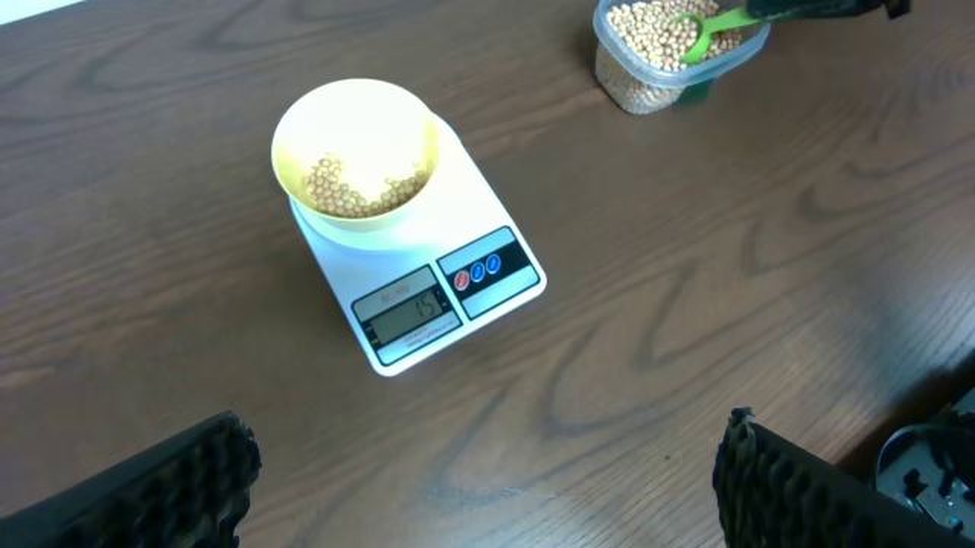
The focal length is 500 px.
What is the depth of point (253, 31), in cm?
48.4
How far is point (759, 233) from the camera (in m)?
0.45
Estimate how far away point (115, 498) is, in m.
0.07
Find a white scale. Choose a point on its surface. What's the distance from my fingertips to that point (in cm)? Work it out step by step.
Where the fingertips would meet: pixel (486, 449), depth ≈ 9.5 cm
White scale: pixel (428, 276), depth ≈ 38.3 cm
Forward = object depth − fingertip depth = 38.3 − 9.5 = 28.8 cm
Right of the fingertips ≈ -4.8 cm
Down from the fingertips ≈ -3.2 cm
Distance = √(forward² + right² + down²) = √(28.8² + (-4.8)² + (-3.2)²) = 29.4 cm
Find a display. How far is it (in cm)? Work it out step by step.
Position in the image: (415, 311)
Edges: (375, 333), (436, 300)
Apparent size = √((436 − 375)² + (333 − 300)²) = 69 px
True size ≈ 5.2 cm
Distance = focal length × true size ÷ apparent size = 500 × 5.2 ÷ 69 = 37.7 cm
